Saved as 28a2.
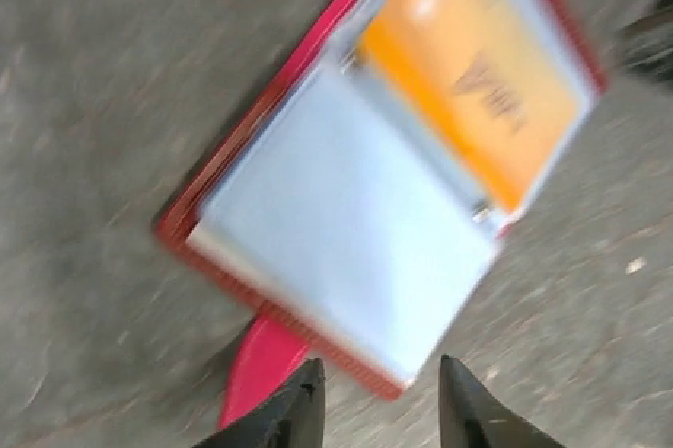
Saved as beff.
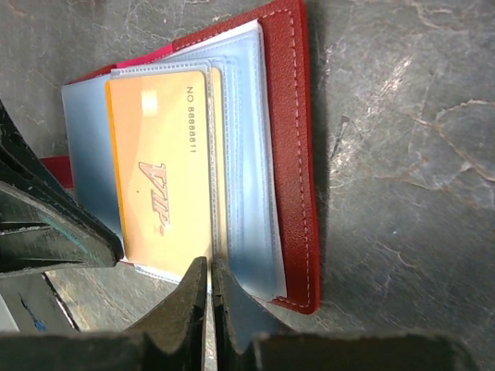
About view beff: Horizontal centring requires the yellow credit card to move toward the right.
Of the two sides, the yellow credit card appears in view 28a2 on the right.
